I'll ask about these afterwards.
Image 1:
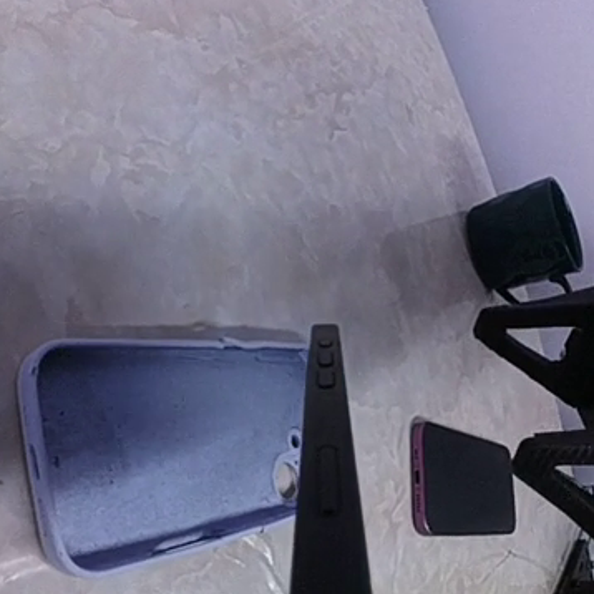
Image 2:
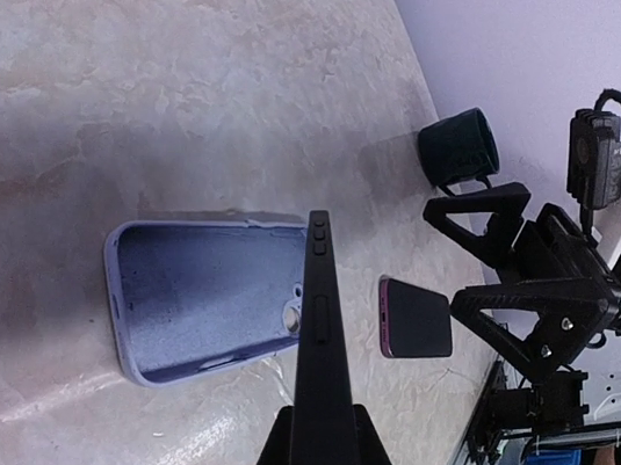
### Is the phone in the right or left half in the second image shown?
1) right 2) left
1

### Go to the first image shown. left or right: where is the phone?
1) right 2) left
1

